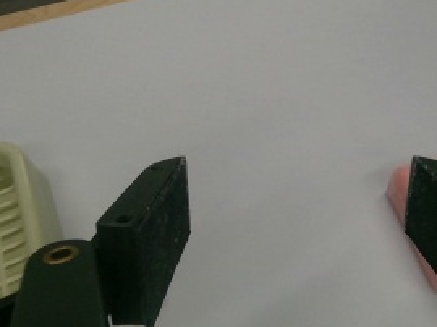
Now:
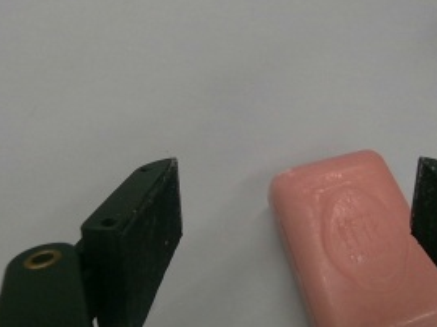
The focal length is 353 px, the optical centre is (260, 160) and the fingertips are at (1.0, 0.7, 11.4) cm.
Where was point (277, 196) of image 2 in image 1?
[402, 180]
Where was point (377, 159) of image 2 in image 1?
out of view
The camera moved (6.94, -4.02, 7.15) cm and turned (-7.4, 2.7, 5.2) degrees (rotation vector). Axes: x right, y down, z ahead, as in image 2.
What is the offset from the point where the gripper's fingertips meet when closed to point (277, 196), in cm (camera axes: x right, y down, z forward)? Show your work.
In image 1: (402, 180)
Lens distortion: small
Without the rotation = (402, 180) rotated by (7.4, -2.7, -5.2) degrees = (383, 122)
Shift in x = 383 - 277 = 106 px
Pixels from centre = 383 - 260 = 123 px
Depth = (focal length × move right - pixels from centre × move ahead) / shift = (353 × 6.94 - 123 × 7.15) / 106 = (2449.82 - 879.45) / 106 = 1570.37 / 106 = 14.8 cm
Right of the camera = (x - centre x) × depth / focal length = (277 - 260) × 14.8 / 353 = 0.7 cm
Down from the camera = (y - centre y) × depth / focal length = (196 - 160) × 14.8 / 353 = 1.5 cm
From the fingertips = (right, down, depth) - fingertips = (0.7, 1.5, 14.8) - (1.0, 0.7, 11.4) = (-0.3, 0.8, 3.4) cm
If I closed now, would that point be between the fingertips? no
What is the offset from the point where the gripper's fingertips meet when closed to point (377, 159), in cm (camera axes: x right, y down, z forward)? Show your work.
In image 1: out of view, so can't triangulate
Estimated depth ≈ 15.2 cm
Right of the camera = (x - centre x) × depth / focal length = (377 - 260) × 15.2 / 353 = 5.0 cm
Down from the camera = (y - centre y) × depth / focal length = (159 - 160) × 15.2 / 353 = 0.0 cm
From the fingertips = (right, down, depth) - fingertips = (5.0, 0.0, 15.2) - (1.0, 0.7, 11.4) = (4.0, -0.7, 3.8) cm
If I closed now, would that point be between the fingertips? no
